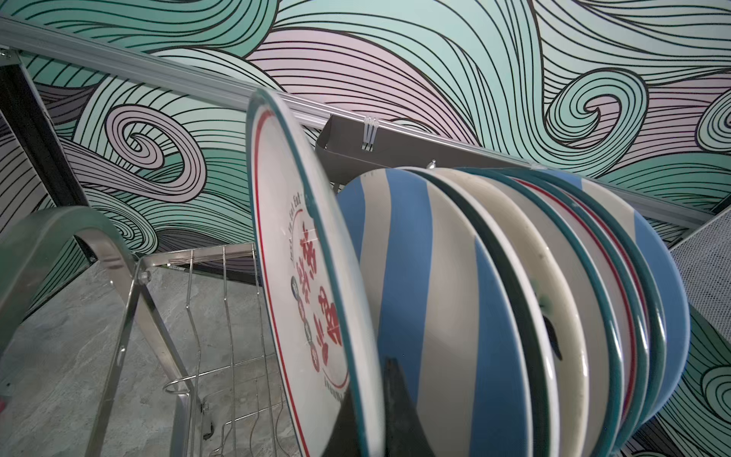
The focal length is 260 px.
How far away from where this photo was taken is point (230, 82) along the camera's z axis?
1.249 feet

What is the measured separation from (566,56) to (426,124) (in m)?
0.20

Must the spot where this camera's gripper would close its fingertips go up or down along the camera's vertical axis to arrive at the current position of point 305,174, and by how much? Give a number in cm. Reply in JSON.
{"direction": "up", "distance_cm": 6.4}

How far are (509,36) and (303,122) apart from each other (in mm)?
308

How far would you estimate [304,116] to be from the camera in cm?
38.8

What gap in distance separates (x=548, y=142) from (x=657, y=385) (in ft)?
1.27

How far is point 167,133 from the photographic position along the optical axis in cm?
44.2

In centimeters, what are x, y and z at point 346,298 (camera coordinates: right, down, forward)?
(-0.7, 1.7, 6.3)

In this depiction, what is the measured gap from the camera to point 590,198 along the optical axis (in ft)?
0.52

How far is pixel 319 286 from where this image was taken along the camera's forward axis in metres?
0.14

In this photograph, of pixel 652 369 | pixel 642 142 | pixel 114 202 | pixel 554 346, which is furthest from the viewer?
pixel 114 202

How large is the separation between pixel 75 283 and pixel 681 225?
3.774ft

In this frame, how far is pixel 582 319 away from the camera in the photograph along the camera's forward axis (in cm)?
11.0

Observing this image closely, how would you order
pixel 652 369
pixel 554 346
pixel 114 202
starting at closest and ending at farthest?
pixel 554 346
pixel 652 369
pixel 114 202

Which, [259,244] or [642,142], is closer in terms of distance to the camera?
[259,244]

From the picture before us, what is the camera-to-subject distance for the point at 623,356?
0.389 feet

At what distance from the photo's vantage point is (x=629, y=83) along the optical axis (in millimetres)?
373

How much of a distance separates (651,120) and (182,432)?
28.93 inches

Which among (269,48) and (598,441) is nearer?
(598,441)

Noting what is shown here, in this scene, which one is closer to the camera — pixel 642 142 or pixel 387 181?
pixel 387 181

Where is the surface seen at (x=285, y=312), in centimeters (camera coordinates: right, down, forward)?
(-7.1, 6.4, 20.2)

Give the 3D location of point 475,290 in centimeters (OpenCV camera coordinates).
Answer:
(3.7, 2.3, 9.6)

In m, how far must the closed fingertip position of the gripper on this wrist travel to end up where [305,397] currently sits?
0.12

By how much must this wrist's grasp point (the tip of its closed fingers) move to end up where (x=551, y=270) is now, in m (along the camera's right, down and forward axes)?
(0.076, -0.032, 0.015)

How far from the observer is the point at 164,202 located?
522mm

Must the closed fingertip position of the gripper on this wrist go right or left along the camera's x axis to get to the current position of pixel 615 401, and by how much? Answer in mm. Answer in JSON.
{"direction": "right", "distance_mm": 102}

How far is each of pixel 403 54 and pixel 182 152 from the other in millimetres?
413
